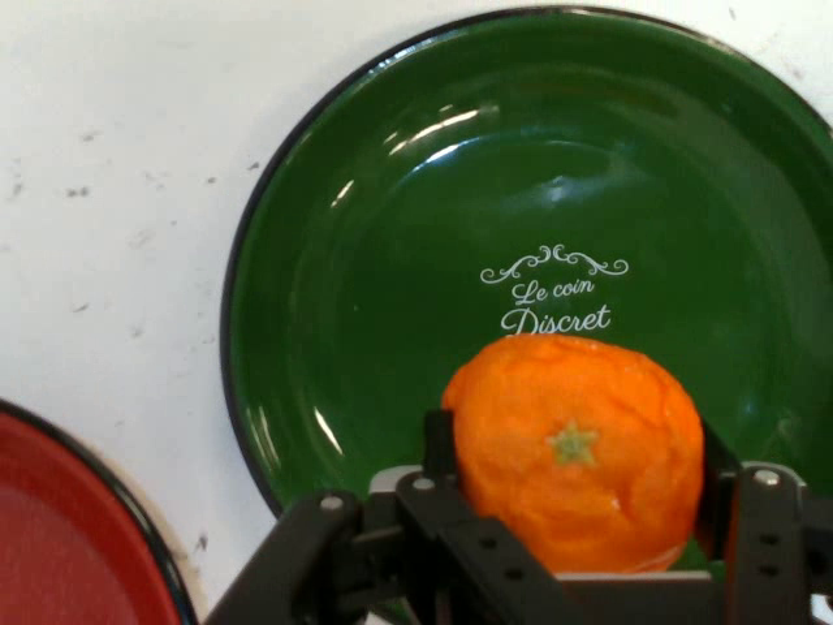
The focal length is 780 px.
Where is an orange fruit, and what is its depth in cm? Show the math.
Pixel: (603, 504)
Edge pixels: (458, 453), (702, 453)
Size in pixels = 702 - 458 = 244 px
Real size ≈ 4.7 cm
Depth = focal length · real size / size in pixels = 780 · 4.7 / 244 = 15.0 cm
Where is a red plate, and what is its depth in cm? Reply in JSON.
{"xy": [85, 559], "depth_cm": 27.2}
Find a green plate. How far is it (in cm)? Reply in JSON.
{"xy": [591, 172], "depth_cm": 30.2}
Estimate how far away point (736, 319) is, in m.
0.284
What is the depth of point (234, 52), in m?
0.332
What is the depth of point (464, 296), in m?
0.294
